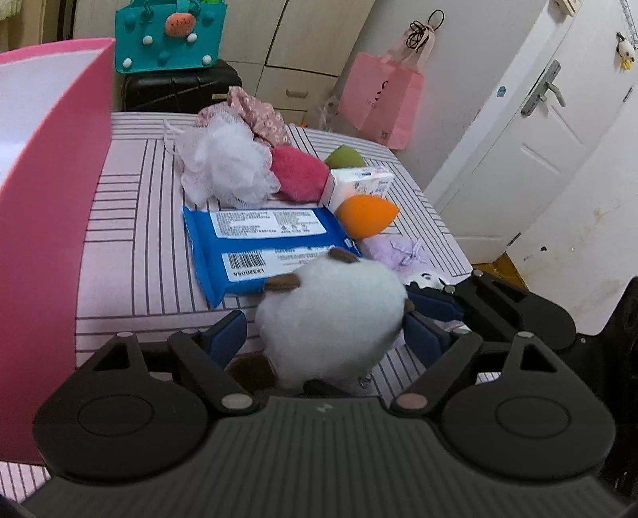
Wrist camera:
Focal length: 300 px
1. Give me the range from the camera to the point at (367, 153).
About 0.410 m
2. How far is the point at (404, 51) away from the point at (168, 90)?
About 0.731 m
3. What distance separates the point at (367, 153) from the point at (493, 238)?
About 1.224 m
4. how far is the point at (283, 472) from the point at (203, 17) in real life
About 0.865 m
5. Which sits in front relative to the camera, the point at (168, 90) or the point at (203, 17)?
The point at (203, 17)
6. How far off is the point at (404, 51) from whoever took this picture?
About 0.793 m
